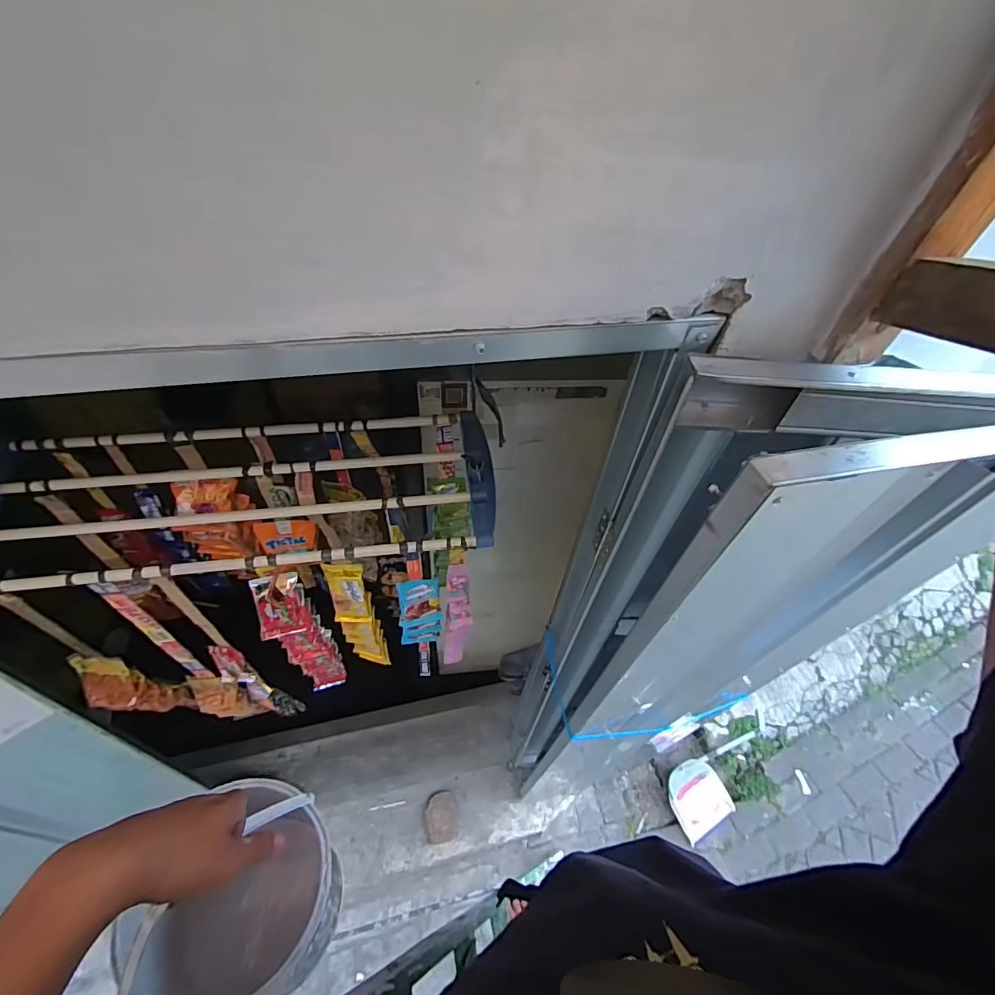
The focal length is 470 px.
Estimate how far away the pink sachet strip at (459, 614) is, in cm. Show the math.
Edge pixels: (461, 562), (455, 664)
Actual size ≈ 19.8 cm
Size in pixels = √((461 - 455)² + (664 - 562)²) = 102 px
Depth = focal length × actual size / size in pixels = 470 × 19.8 / 102 = 91.2 cm
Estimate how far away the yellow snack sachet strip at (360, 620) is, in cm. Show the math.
Edge pixels: (341, 563), (373, 663)
Actual size ≈ 19.3 cm
Size in pixels = √((373 - 341)² + (663 - 563)²) = 105 px
Depth = focal length × actual size / size in pixels = 470 × 19.3 / 105 = 86.4 cm
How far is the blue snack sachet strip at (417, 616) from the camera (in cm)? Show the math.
Edge pixels: (419, 579), (419, 644)
Actual size ≈ 12.3 cm
Size in pixels = 644 - 579 = 65 px
Depth = focal length × actual size / size in pixels = 470 × 12.3 / 65 = 88.9 cm
